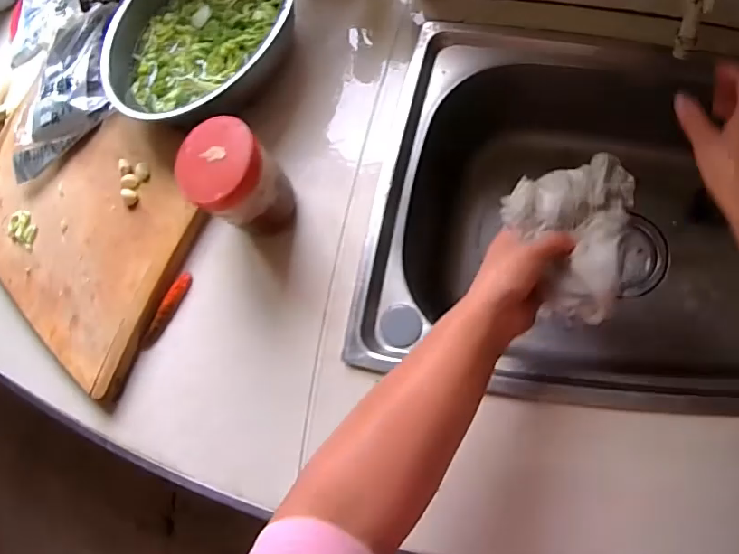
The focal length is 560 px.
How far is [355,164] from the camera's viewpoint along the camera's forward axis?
1.855 feet

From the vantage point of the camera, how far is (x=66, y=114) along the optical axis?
0.628 metres

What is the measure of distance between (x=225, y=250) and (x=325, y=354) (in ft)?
0.510

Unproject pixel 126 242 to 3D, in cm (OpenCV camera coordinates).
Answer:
(-28.5, -2.7, 59.9)

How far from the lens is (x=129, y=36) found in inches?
24.39

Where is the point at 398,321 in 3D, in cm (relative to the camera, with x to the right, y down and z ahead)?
(2.7, 4.1, 52.9)

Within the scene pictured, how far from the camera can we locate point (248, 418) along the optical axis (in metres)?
0.535

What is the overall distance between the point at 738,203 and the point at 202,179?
0.416 meters

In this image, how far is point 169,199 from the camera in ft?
1.947

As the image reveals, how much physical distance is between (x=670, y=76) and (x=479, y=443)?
0.478m

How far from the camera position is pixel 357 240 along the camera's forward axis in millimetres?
542

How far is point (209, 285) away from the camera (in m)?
0.579

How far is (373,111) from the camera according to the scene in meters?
0.576

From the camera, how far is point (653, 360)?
57.9 centimetres

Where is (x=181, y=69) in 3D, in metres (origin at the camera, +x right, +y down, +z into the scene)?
(-0.233, -0.224, 0.596)

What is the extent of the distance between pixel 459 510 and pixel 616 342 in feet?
0.942
